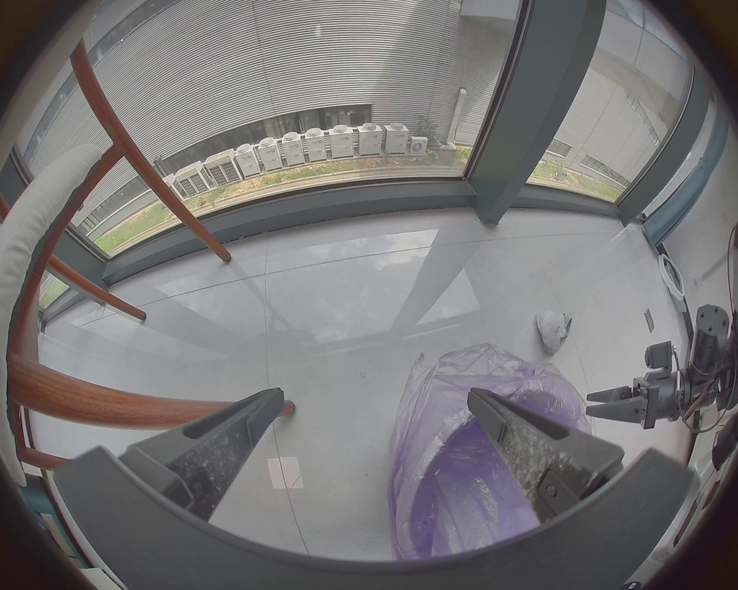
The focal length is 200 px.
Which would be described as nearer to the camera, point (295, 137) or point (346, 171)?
point (295, 137)

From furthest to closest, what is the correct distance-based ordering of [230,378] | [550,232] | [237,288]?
[550,232] → [237,288] → [230,378]

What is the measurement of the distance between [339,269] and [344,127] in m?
0.345

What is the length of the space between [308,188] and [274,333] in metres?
0.399

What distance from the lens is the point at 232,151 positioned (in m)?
0.356

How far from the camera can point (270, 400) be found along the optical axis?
0.268ft

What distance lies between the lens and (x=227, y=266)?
18.31 inches

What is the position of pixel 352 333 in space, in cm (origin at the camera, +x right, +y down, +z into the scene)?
(-3.5, 7.7, 41.1)

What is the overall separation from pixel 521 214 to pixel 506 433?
0.805 meters

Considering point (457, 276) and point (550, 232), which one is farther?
point (550, 232)

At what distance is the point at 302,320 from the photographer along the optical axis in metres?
0.418

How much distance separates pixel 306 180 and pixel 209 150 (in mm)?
266

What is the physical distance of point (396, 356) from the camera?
1.296ft

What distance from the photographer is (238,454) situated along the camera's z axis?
5.6 centimetres

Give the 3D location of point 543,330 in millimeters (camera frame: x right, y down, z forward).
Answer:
(417, 83, 385)

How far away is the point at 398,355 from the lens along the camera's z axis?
0.396 m

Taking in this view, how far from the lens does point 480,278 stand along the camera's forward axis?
1.553 feet

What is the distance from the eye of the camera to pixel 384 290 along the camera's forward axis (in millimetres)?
451

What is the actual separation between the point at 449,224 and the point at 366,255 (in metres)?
0.268

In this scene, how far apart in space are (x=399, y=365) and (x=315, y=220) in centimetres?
42.2

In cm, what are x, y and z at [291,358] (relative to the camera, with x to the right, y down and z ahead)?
(-15.8, 12.6, 38.5)

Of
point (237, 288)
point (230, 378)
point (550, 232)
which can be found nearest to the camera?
point (230, 378)

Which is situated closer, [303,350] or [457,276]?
[303,350]
